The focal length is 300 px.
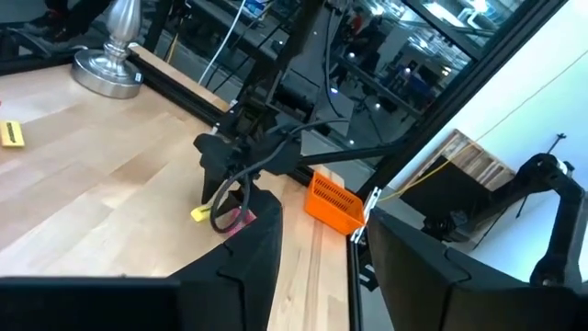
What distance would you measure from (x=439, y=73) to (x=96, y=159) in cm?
391.5

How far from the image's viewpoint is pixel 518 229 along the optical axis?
307.6cm

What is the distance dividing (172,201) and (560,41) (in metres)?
3.850

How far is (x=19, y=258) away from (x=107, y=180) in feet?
0.522

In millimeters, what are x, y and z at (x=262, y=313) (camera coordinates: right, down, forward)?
(-9, 37, 76)

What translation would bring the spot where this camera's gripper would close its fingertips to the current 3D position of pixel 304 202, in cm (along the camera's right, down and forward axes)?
(1.0, 6.5, 63.0)

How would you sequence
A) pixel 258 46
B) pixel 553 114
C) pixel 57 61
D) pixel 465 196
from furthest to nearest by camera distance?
pixel 465 196
pixel 553 114
pixel 258 46
pixel 57 61

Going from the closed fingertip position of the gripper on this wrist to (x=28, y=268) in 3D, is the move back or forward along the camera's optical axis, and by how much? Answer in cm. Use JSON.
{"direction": "forward", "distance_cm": 20.9}

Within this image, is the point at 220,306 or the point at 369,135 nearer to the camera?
the point at 220,306

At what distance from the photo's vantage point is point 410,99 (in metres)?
3.765

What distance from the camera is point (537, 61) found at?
9.690 feet

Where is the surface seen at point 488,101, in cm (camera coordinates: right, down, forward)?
(208.3, -72.8, 320.3)

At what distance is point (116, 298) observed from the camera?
35 millimetres

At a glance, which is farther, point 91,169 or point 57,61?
point 57,61

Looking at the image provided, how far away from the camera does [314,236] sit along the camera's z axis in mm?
665

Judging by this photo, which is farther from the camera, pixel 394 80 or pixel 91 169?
pixel 394 80

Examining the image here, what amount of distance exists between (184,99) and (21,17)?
2403 mm

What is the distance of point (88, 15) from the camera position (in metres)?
2.081

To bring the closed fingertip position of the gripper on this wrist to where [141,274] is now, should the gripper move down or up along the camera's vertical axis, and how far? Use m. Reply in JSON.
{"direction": "down", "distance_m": 0.118}

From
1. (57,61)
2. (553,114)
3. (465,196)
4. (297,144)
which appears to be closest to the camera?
(297,144)

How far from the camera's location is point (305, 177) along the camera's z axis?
81.2 centimetres

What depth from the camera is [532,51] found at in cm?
293.8

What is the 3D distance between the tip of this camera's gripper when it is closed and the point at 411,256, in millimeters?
41

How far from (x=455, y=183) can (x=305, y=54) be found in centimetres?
371.4

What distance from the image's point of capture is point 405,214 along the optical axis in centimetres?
359.3

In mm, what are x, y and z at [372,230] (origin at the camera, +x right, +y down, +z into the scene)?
(25, 21, 99)

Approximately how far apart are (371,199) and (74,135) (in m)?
0.646
